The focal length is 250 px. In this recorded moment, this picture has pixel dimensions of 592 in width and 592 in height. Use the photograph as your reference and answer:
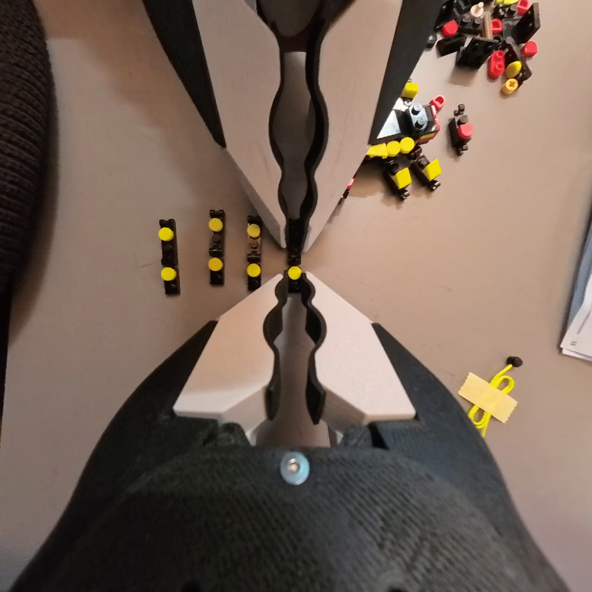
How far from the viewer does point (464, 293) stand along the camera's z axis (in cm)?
15.8

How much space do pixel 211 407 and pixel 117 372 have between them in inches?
4.91

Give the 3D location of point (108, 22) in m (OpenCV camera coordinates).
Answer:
(-0.121, -0.176, 0.160)

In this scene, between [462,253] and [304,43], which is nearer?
[304,43]

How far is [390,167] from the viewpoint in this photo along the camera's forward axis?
0.152m

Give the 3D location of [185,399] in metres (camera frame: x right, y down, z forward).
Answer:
(-0.030, 0.028, 0.067)

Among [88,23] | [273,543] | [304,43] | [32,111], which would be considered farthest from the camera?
[88,23]

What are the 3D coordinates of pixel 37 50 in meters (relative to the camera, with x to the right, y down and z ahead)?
(-0.155, -0.147, 0.148)

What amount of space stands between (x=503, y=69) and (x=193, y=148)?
0.672ft

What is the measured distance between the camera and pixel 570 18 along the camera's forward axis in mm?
165

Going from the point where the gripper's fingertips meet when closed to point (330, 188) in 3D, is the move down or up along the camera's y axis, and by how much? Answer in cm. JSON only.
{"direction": "up", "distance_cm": 3.7}

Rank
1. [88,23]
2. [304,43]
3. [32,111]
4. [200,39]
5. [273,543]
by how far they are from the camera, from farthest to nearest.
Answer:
[88,23] → [32,111] → [304,43] → [200,39] → [273,543]

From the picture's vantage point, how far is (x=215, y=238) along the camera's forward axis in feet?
0.496

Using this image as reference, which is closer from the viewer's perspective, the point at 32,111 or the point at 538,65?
the point at 32,111

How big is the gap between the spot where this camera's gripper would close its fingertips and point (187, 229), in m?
0.074

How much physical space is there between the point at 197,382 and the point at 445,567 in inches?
2.50

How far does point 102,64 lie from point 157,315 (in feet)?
0.542

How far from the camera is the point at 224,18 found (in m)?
0.075

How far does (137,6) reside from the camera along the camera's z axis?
0.528ft

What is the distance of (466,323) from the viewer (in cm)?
15.7

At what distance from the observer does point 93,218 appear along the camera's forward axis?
0.511ft

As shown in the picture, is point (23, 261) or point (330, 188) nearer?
point (330, 188)

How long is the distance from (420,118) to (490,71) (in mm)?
79

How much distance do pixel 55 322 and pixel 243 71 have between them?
6.84 inches

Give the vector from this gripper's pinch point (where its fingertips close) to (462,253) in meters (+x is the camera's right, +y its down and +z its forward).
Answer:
(0.107, -0.013, 0.006)

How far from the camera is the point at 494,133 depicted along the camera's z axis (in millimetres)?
162

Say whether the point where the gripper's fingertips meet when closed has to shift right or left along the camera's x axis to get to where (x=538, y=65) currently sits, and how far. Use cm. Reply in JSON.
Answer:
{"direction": "right", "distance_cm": 16.0}
